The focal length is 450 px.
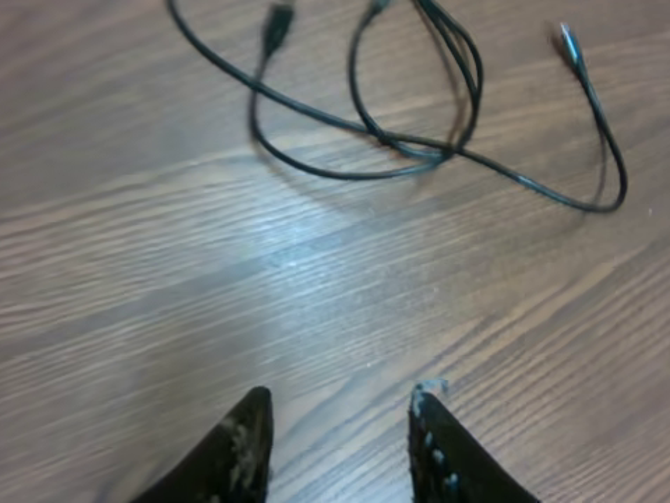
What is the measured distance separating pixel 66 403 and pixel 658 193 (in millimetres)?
445

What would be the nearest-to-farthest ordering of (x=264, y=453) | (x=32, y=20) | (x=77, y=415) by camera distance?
(x=264, y=453) < (x=77, y=415) < (x=32, y=20)

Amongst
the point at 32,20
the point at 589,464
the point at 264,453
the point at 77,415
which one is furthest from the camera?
the point at 589,464

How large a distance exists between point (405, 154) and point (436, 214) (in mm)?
47

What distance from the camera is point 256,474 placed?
82 millimetres

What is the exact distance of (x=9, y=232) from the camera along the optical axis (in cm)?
26.6

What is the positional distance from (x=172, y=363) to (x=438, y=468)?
0.770ft

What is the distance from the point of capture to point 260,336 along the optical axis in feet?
0.932

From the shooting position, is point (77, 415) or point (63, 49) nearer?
point (77, 415)

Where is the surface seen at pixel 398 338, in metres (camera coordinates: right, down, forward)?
(0.042, 0.058, 0.300)

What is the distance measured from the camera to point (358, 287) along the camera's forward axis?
0.300 metres

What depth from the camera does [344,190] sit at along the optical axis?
0.307 m

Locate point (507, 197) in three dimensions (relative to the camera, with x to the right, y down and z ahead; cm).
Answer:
(12.7, -4.0, 32.9)

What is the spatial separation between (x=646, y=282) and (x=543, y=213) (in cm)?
10.2

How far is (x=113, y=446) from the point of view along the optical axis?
0.261 meters

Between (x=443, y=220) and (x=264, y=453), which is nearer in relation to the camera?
(x=264, y=453)

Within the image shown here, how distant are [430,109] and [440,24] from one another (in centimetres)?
6.9

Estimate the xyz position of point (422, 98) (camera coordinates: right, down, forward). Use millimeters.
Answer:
(64, -111, 328)

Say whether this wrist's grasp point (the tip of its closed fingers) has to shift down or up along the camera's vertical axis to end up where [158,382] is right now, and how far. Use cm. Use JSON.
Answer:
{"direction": "down", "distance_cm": 4.3}

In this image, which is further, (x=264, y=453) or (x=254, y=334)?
(x=254, y=334)

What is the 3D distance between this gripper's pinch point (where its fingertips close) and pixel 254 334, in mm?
196

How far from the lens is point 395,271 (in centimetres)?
30.6

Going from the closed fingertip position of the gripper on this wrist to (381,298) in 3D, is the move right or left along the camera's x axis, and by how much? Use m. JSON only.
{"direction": "right", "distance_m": 0.029}

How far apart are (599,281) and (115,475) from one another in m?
0.349

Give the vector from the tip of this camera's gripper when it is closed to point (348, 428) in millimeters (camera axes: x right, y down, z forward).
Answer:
(7, 78, 191)

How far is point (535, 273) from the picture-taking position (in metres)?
0.326

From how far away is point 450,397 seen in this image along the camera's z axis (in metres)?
0.302
